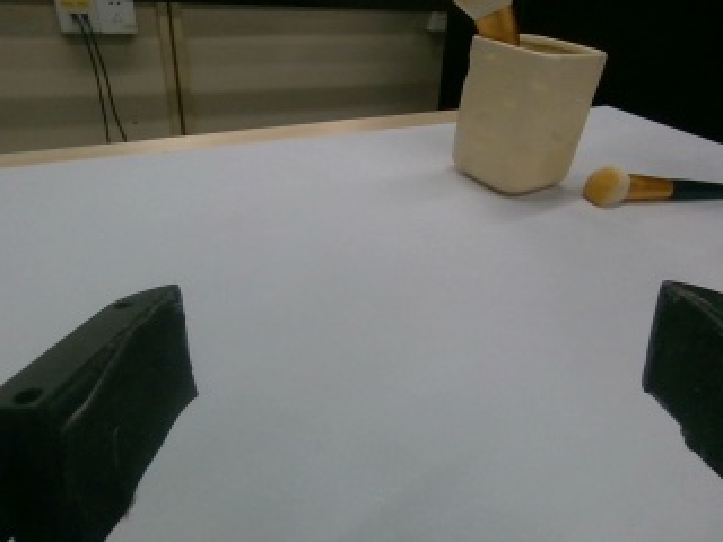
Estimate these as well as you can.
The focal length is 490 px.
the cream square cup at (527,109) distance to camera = 14 inches
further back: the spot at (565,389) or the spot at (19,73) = The spot at (19,73)
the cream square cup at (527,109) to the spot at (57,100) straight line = 52 inches
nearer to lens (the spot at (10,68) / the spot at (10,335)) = The spot at (10,335)
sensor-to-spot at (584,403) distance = 9 inches
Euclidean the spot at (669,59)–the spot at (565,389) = 40 inches
